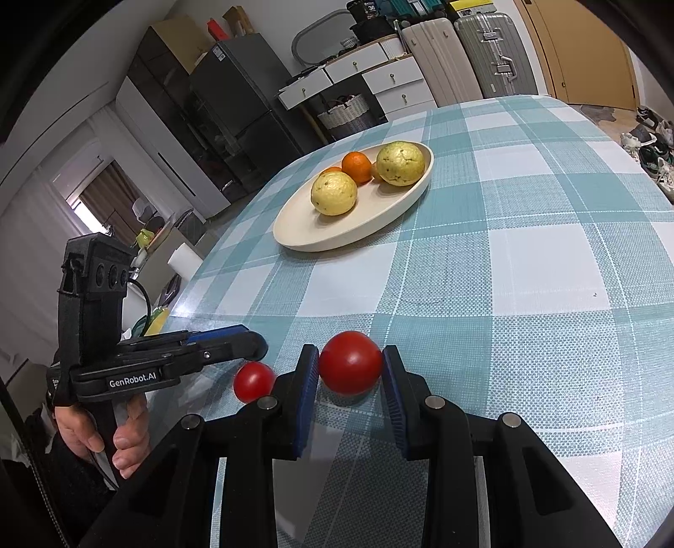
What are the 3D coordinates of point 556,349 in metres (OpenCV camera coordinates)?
(0.120, 0.033, 0.112)

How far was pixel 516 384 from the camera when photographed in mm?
115

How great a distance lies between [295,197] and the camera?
37.9 cm

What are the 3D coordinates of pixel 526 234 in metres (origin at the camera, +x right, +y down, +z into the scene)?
(0.143, -0.046, 0.169)

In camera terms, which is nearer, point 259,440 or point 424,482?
point 259,440

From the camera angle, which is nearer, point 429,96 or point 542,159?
point 542,159

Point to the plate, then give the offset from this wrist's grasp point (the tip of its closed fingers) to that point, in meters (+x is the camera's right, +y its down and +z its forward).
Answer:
(337,236), offset (-0.012, -0.089, 0.113)

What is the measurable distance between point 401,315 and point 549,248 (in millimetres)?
128

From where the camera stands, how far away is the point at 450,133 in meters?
0.350

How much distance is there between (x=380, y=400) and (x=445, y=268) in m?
0.110

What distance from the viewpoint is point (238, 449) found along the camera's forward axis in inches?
2.16

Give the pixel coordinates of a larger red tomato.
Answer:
[351, 368]

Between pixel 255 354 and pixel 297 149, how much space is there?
92.30 inches

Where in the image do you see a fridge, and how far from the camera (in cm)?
(236, 106), 182.1 cm

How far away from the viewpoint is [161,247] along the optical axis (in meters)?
1.140

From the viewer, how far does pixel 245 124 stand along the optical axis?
78.88 inches

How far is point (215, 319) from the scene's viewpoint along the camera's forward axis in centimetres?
32.8

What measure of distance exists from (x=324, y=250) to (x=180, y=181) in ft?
13.432

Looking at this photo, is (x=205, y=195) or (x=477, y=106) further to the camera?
(x=205, y=195)

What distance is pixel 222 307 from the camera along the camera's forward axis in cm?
33.8
